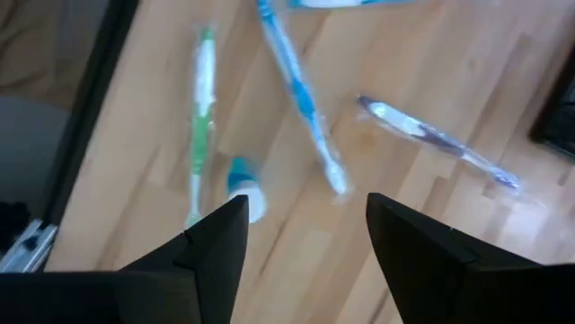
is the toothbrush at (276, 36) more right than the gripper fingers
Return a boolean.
false
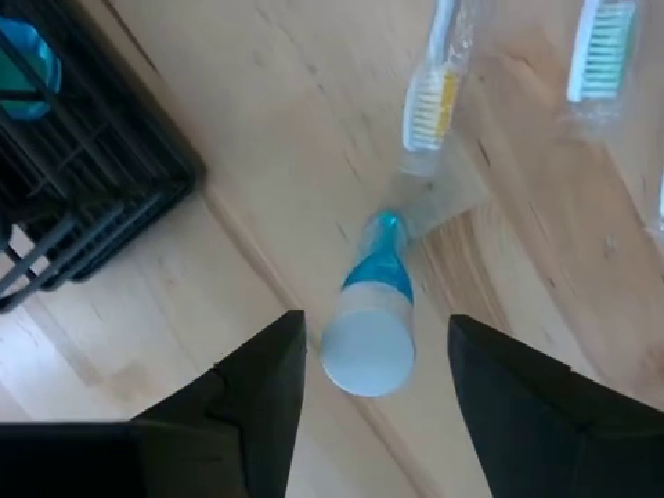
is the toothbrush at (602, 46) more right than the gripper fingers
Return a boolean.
true
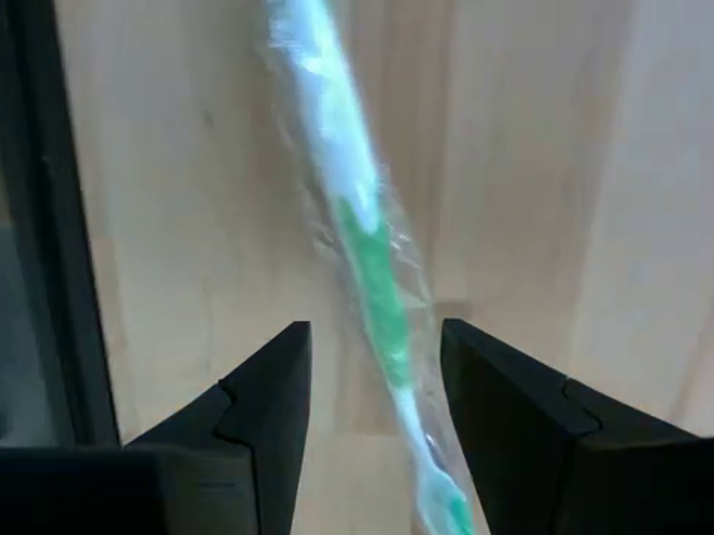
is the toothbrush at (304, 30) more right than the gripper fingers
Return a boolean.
false
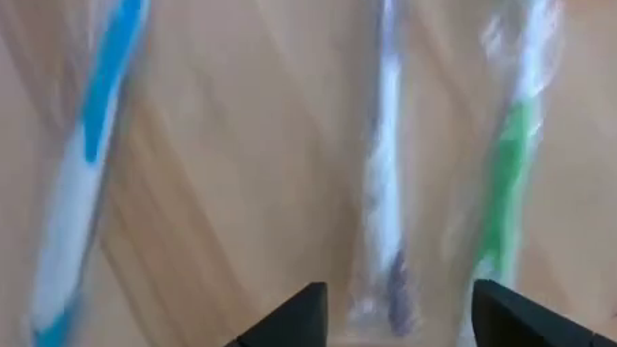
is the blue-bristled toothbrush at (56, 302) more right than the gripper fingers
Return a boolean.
false
